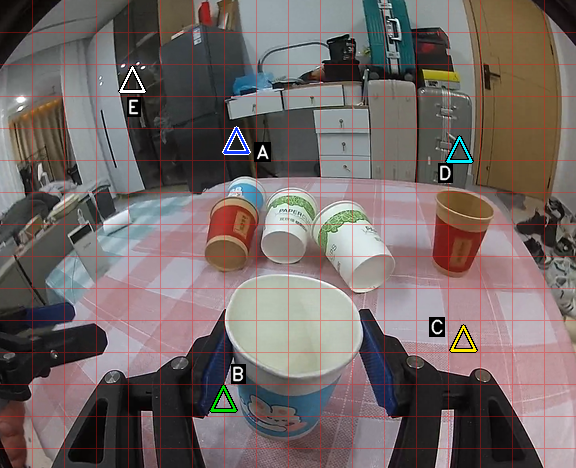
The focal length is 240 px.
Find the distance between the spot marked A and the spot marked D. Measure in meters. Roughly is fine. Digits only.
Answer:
1.8
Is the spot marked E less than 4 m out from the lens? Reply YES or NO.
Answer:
YES.
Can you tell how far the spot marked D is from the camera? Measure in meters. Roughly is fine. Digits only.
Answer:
1.3
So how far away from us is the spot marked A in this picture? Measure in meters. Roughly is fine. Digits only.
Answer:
2.0
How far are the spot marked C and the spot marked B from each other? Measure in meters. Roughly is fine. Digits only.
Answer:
0.2
